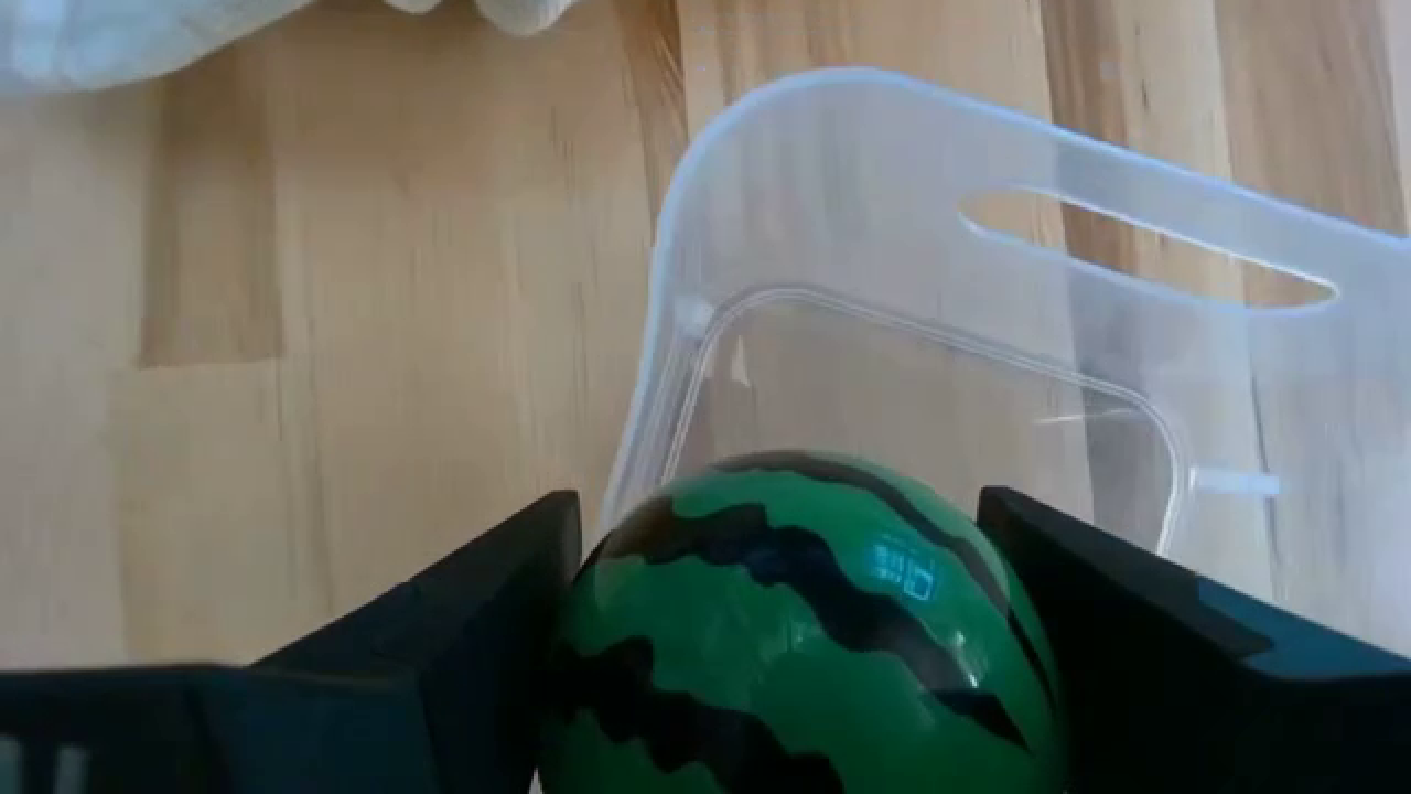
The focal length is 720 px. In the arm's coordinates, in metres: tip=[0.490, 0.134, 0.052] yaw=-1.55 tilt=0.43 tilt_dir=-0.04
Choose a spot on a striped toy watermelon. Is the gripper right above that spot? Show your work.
Striped toy watermelon: at (801, 649)
Spot straight below the gripper: (787, 523)
Gap right in the picture ~ -0.005 m
Gap up in the picture ~ -0.007 m
Picture right, in the arm's axes = (cos(yaw), sin(yaw)) = (cos(-1.55), sin(-1.55)) = (0.021, -1.000)
Picture up, in the arm's axes = (-sin(yaw), cos(yaw)) = (1.000, 0.021)
Move = gap right * picture right + gap up * picture up = -0.005 * (0.021, -1.000) + (-0.007) * (1.000, 0.021) = (-0.007, 0.005) m
Goal = tip + move = (0.490, 0.134) + (-0.007, 0.005) = (0.483, 0.139) m
Length of the move = sqrt((-0.007)**2 + 0.005**2) = 0.009 m
Lined up (within 0.02 m)? 0.009 < 0.02, so yes
